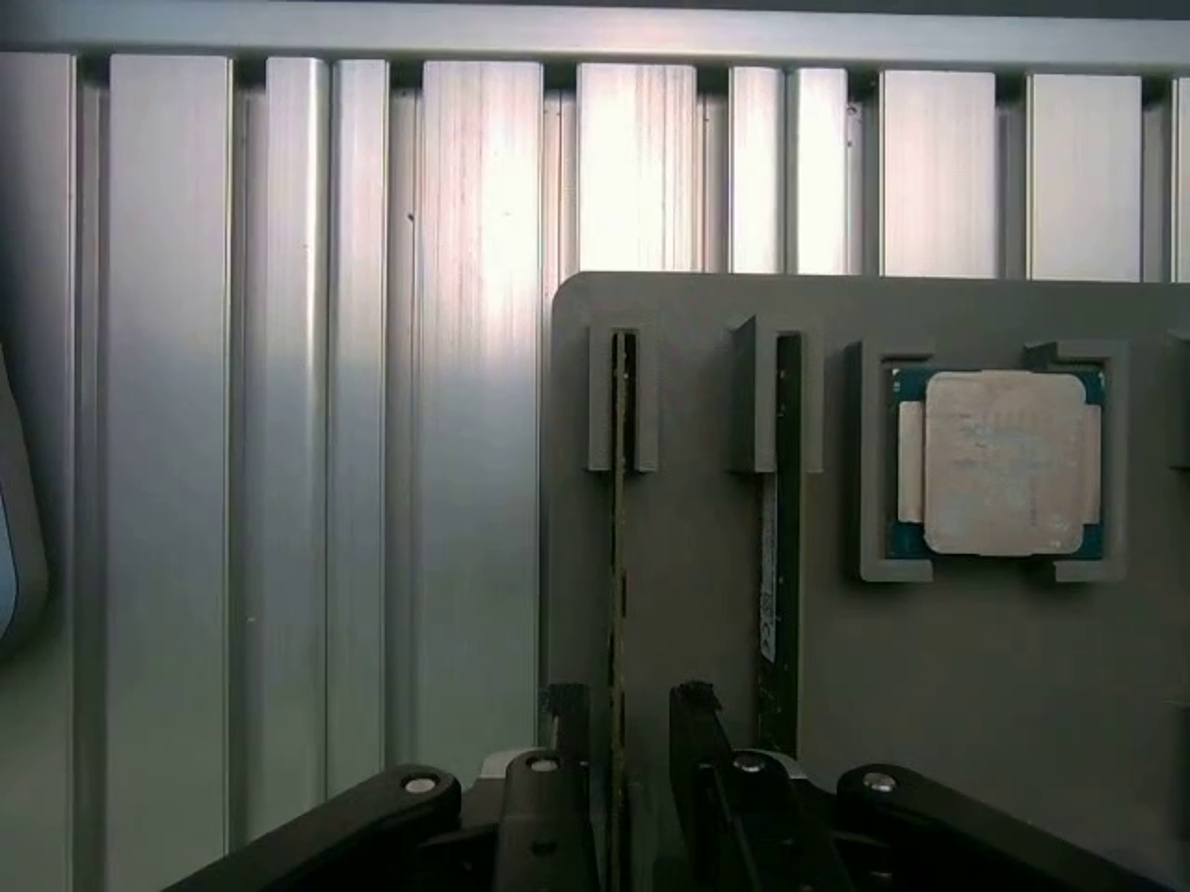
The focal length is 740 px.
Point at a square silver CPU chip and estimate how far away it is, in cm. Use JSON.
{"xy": [1006, 474], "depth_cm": 17.0}
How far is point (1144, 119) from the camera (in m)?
0.20
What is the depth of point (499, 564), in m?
0.19
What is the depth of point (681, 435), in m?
0.18
